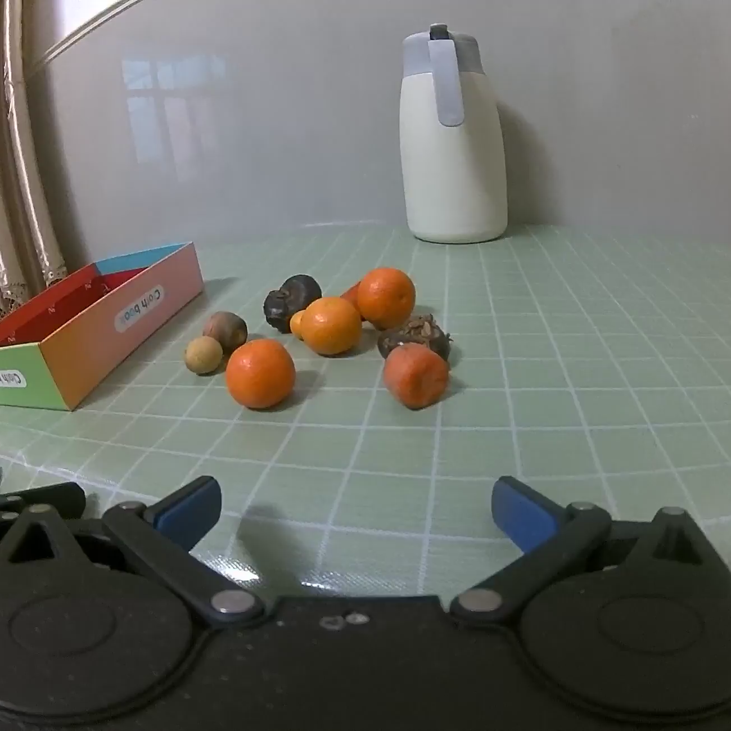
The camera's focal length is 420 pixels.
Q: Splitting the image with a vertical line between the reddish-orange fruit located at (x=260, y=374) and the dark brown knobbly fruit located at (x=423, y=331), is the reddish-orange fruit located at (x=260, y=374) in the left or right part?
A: left
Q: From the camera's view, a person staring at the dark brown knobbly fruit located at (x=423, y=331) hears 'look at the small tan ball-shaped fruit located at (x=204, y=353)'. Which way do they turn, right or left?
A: left
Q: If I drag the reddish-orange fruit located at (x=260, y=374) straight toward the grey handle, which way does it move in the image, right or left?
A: right
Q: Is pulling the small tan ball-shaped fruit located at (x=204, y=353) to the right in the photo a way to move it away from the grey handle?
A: no
